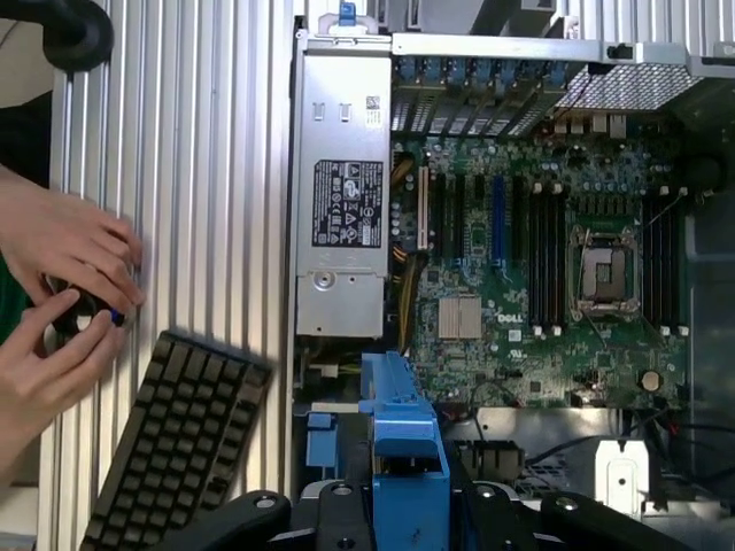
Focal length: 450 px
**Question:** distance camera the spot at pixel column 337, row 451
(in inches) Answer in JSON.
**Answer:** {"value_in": 13.3}

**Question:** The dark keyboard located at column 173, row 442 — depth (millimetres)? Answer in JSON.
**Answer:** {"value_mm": 452}

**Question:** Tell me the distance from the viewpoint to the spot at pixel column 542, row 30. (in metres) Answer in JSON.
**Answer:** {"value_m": 0.497}

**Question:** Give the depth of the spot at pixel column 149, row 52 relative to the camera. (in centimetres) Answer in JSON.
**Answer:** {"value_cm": 50.2}

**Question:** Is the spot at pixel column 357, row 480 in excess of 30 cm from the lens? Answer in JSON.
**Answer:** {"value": false}

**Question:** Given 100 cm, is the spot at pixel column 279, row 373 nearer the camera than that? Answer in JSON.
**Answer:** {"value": true}

